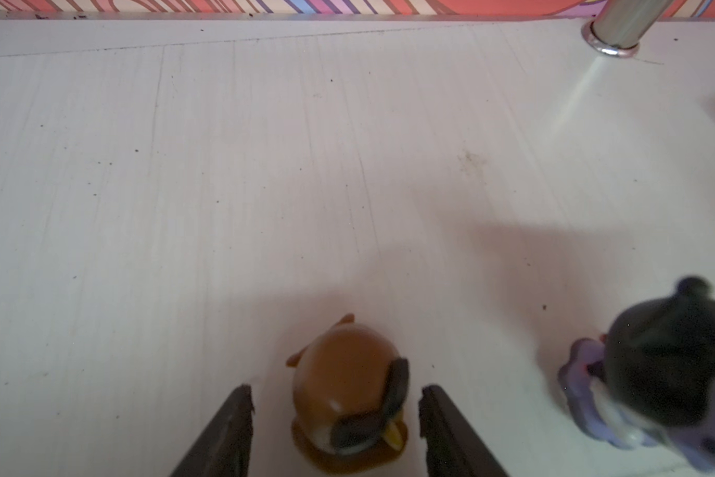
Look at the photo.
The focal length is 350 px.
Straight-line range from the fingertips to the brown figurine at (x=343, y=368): 0.029 m.
